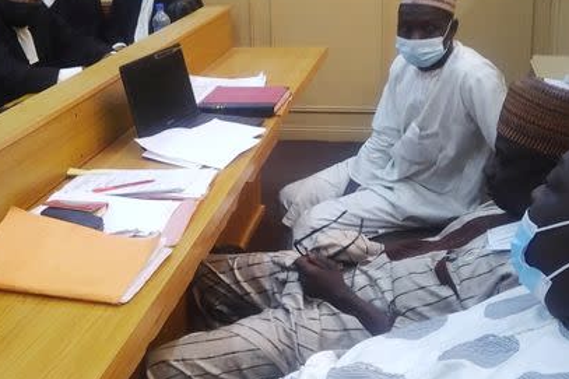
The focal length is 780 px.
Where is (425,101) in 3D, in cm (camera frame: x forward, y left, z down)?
(249, -45, -28)

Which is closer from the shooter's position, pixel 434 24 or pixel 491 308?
pixel 491 308

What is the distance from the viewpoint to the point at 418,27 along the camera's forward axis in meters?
2.43

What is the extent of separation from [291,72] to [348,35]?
1.40 meters

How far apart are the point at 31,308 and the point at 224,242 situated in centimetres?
180

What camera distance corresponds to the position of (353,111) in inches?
180

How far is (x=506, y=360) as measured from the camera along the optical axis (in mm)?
1016

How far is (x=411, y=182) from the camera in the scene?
255cm

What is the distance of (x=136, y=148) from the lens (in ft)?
7.19

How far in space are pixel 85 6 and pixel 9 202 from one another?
313cm

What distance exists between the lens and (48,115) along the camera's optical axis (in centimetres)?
187

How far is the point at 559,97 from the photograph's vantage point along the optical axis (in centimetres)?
164

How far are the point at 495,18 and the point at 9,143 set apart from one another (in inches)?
126

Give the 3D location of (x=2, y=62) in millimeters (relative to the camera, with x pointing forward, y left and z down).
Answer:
(3169, 1180, -531)

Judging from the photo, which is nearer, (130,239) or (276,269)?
(130,239)

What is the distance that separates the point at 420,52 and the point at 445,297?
0.99 metres

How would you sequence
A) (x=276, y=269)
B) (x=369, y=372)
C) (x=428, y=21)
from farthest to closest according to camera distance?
(x=428, y=21) → (x=276, y=269) → (x=369, y=372)

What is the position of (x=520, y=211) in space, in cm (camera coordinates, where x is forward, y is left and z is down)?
(178, -53, 5)

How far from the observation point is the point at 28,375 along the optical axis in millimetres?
1158

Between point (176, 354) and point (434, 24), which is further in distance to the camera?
point (434, 24)

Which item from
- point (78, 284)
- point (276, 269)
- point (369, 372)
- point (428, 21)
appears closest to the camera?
point (369, 372)

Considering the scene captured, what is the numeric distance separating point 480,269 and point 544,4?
2.85 meters

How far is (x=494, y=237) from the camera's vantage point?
66.9 inches
